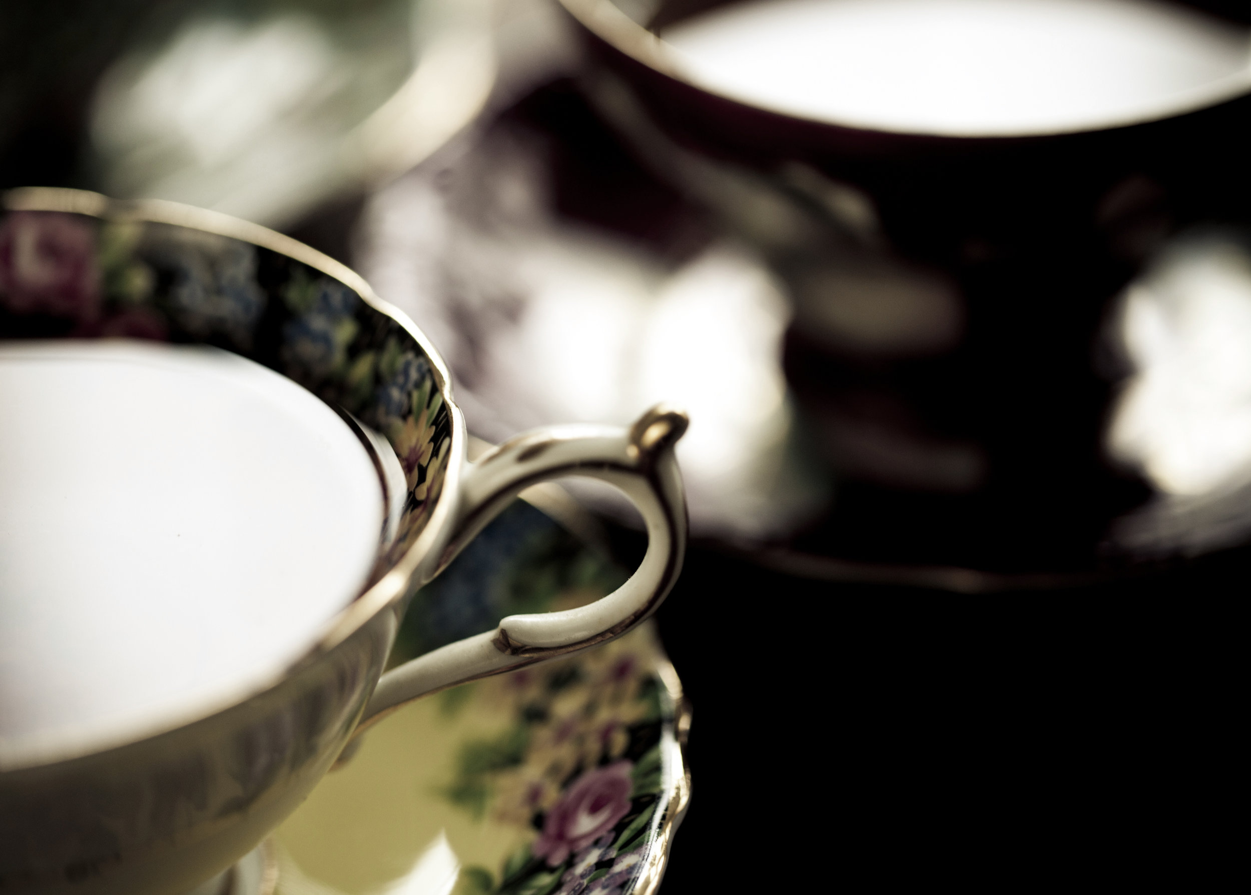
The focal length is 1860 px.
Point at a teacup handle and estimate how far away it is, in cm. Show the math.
Location: (569, 626)
Opposite edges: (362, 729), (682, 414)
Apparent size = sqrt((682 - 362)**2 + (729 - 414)**2) = 449 px
Real size ~ 4.8 cm
Depth = focal length * real size / apparent size = 1860 * 4.8 / 449 = 19.9 cm
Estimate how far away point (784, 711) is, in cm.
27.3
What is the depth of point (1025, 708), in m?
0.27
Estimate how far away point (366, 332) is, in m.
0.22
